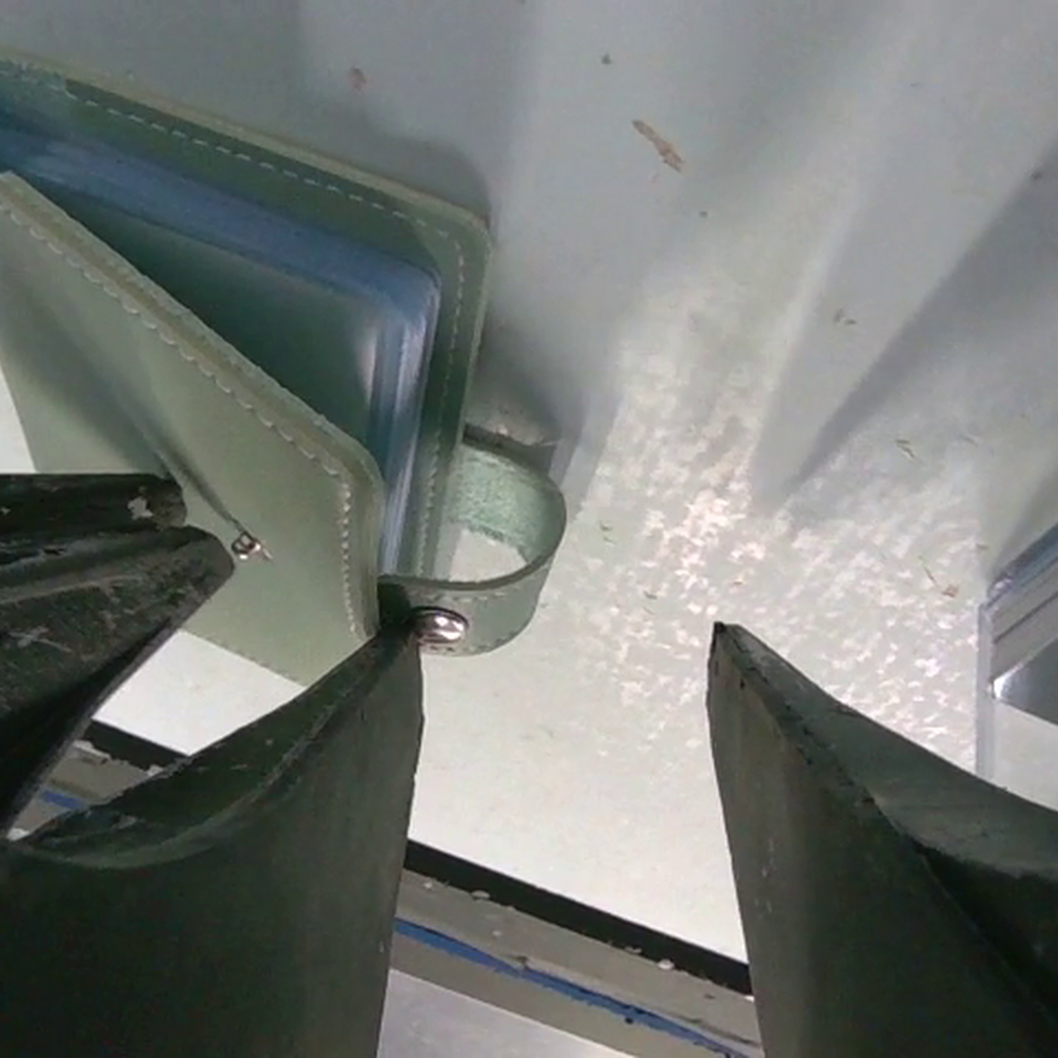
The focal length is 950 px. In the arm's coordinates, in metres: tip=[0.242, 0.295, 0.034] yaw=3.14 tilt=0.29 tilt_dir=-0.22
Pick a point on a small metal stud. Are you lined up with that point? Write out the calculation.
Small metal stud: at (437, 622)
Spot straight below the gripper: (598, 545)
Offset right in the image ≈ -0.016 m
Offset up in the image ≈ 0.010 m (as if seen from straight overhead; perspective puts the point's pixel below the landing spot)
Image right, in the arm's axes = (cos(yaw), sin(yaw)) = (cos(3.14), sin(3.14)) = (-1.000, 0.002)
Image up, in the arm's axes = (-sin(yaw), cos(yaw)) = (-0.002, -1.000)
Move = offset right × image right + offset up × image up = -0.016 × (-1.000, 0.002) + 0.010 × (-0.002, -1.000) = (0.016, -0.010) m
Target = tip + move = (0.242, 0.295) + (0.016, -0.010) = (0.258, 0.285) m
Distance to move = √(0.016² + (-0.010)²) = 0.019 m
Lined up (within 0.02 m)? 0.019 < 0.02, so yes
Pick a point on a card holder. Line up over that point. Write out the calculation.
Card holder: at (139, 314)
Spot straight below the gripper: (598, 545)
Offset right in the image ≈ -0.050 m
Offset up in the image ≈ 0.057 m
Image right, in the arm's axes = (cos(yaw), sin(yaw)) = (cos(3.14), sin(3.14)) = (-1.000, 0.002)
Image up, in the arm's axes = (-sin(yaw), cos(yaw)) = (-0.002, -1.000)
Move = offset right × image right + offset up × image up = -0.050 × (-1.000, 0.002) + 0.057 × (-0.002, -1.000) = (0.050, -0.057) m
Target = tip + move = (0.242, 0.295) + (0.050, -0.057) = (0.292, 0.238) m
Distance to move = √(0.050² + (-0.057)²) = 0.076 m
Lined up before moving (within 0.02 m)? 0.076 ≥ 0.02, so no
